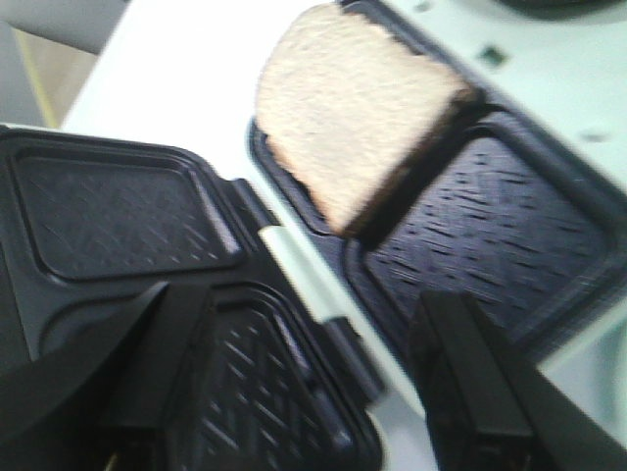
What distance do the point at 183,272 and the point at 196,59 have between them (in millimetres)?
325

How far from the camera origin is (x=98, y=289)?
0.221 meters

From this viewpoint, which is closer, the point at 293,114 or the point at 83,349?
the point at 83,349

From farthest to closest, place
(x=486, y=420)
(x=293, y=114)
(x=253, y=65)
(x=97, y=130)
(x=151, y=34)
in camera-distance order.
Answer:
(x=97, y=130) > (x=151, y=34) > (x=253, y=65) > (x=293, y=114) > (x=486, y=420)

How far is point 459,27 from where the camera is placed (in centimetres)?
27.1

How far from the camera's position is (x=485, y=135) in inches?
10.10

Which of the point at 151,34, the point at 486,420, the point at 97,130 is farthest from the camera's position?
the point at 97,130

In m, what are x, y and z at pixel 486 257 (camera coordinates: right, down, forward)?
(0.090, 0.023, 0.251)

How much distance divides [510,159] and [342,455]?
16.7 cm

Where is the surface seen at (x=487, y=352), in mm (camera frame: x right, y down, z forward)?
(32, 26, 89)

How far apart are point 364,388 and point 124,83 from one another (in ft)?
1.610

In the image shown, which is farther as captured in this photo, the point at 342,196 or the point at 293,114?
the point at 293,114

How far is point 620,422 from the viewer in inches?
9.27

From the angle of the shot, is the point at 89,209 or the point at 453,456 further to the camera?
the point at 89,209

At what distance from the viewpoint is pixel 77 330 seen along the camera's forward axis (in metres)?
0.201

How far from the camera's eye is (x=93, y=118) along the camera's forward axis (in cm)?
62.7

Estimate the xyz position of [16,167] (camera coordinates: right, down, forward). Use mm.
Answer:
(-154, -24, 250)

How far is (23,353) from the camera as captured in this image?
18.0 centimetres

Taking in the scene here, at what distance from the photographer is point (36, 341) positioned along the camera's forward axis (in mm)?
186

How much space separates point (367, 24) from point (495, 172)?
119mm

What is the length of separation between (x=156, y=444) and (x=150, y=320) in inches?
1.18

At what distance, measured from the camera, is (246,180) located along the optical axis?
1.171 feet
